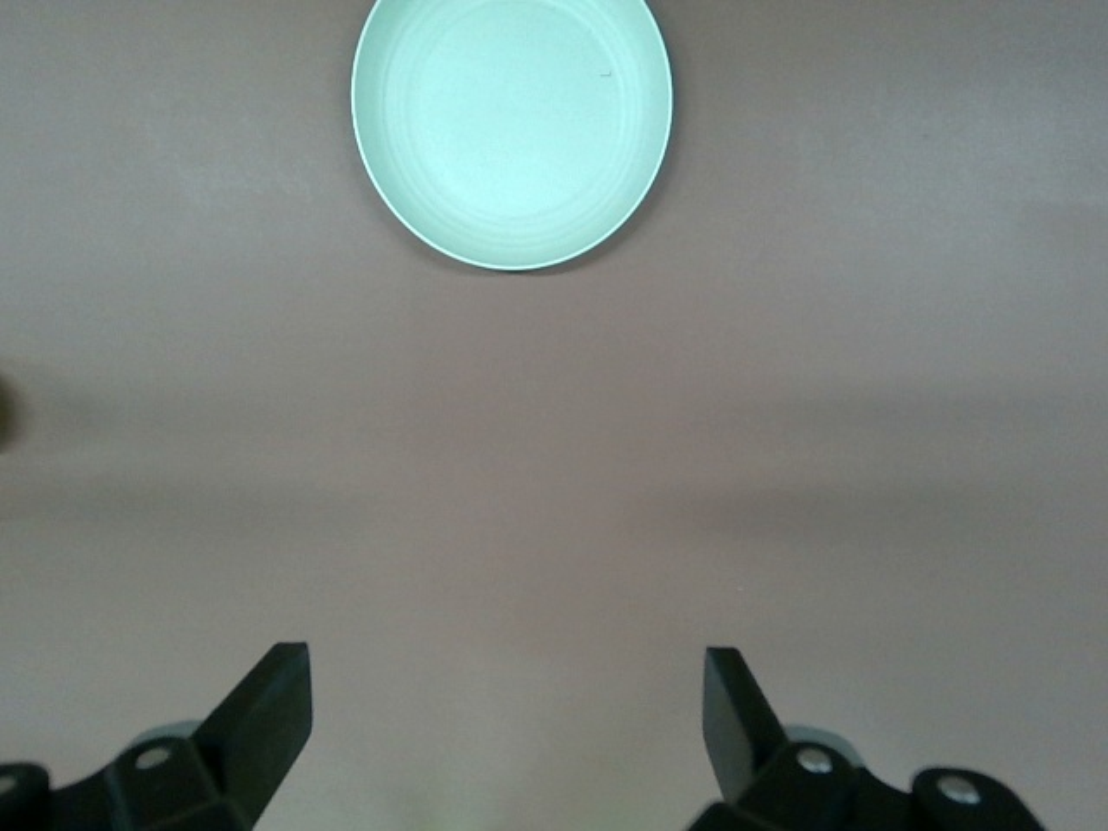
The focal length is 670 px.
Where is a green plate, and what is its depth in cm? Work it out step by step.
Location: (511, 132)
Edge pixels: (355, 135), (669, 135)
Size in the image = 669 - 355 = 314 px
Real size ≈ 22.3 cm
Depth = focal length * real size / size in the image = 670 * 22.3 / 314 = 47.6 cm
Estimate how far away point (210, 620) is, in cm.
59.0
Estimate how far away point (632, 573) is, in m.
0.568
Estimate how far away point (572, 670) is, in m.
0.589
